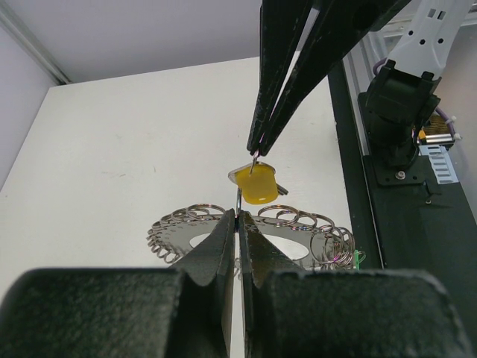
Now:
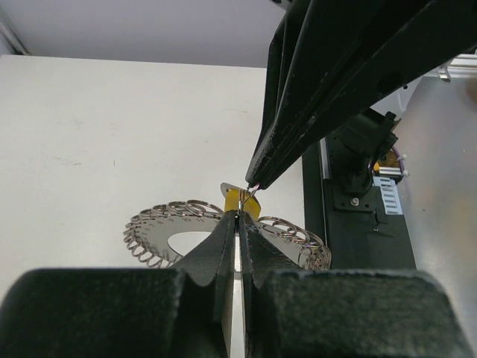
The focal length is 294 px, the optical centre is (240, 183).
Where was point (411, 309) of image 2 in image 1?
on the gripper
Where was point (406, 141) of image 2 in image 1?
[454, 101]
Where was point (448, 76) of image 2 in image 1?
out of view
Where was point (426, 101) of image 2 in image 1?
[475, 52]
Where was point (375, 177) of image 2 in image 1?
[421, 146]
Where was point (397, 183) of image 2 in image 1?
[448, 149]
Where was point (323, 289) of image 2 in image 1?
on the gripper
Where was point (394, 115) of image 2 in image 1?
[432, 75]
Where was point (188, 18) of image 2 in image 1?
[205, 18]
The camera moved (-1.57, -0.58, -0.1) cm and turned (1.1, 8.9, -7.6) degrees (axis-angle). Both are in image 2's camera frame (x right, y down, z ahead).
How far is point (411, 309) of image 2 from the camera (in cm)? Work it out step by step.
In image 1: it moves with the camera, so can't triangulate
Estimated depth ≈ 3.1 cm
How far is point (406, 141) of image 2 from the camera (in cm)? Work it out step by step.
In image 1: (454, 101)
Lens distortion: small
Corrected for the turn = (454, 101) rotated by (-1.1, -8.9, 7.6) degrees = (398, 138)
Shift in x = 398 - 406 = -8 px, too small to triangulate
Estimated depth ≈ 56.9 cm
